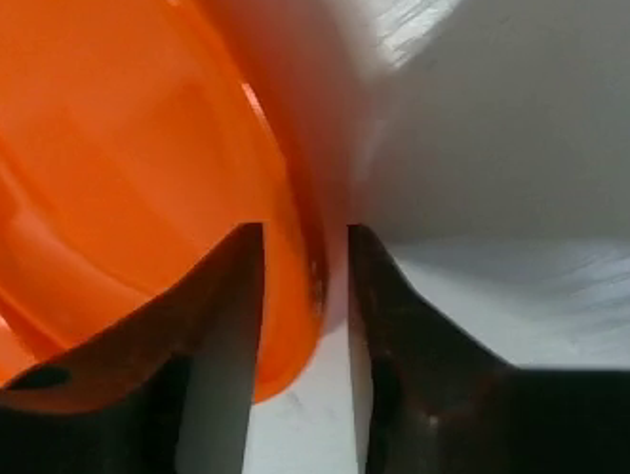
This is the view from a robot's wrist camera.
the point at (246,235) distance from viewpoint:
0.137 meters
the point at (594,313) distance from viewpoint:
0.131 meters
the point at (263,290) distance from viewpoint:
0.150 meters
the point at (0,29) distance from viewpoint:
0.162 meters
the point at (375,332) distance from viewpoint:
0.102 meters
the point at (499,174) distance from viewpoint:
0.124 meters
